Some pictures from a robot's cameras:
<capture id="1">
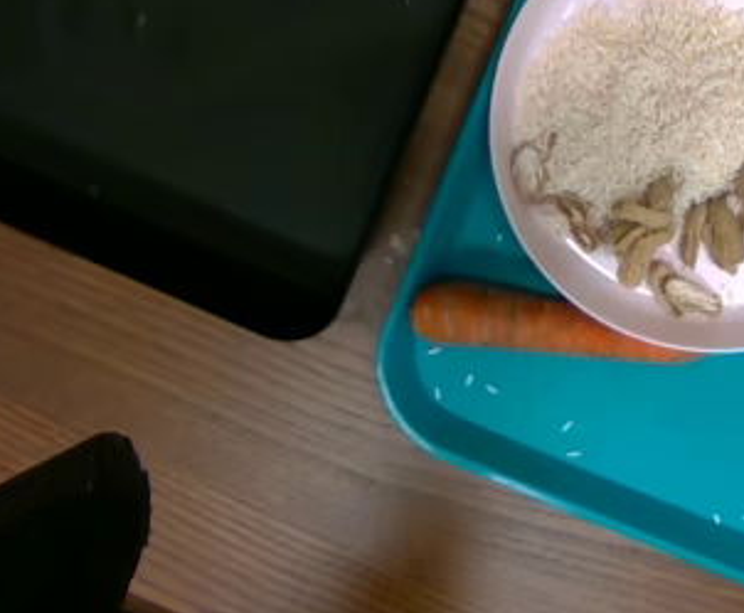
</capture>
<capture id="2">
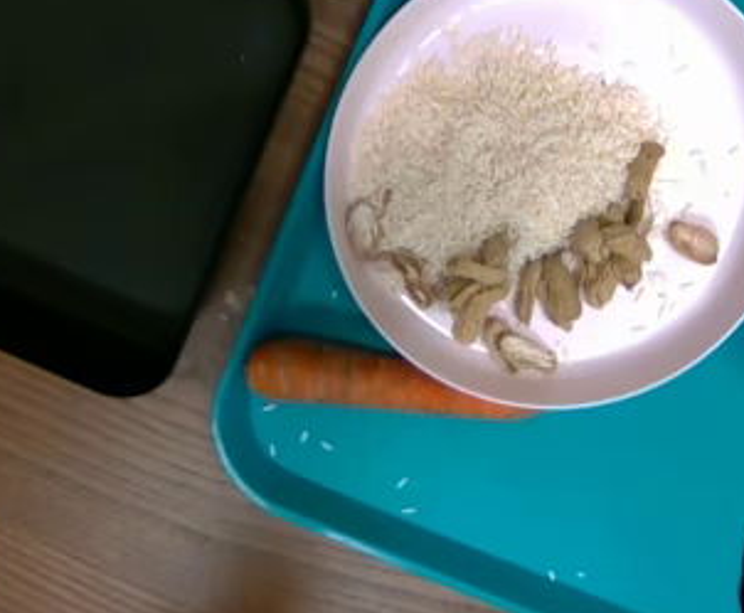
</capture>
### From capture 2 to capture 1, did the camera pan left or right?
Left

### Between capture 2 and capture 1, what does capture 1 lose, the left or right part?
Right

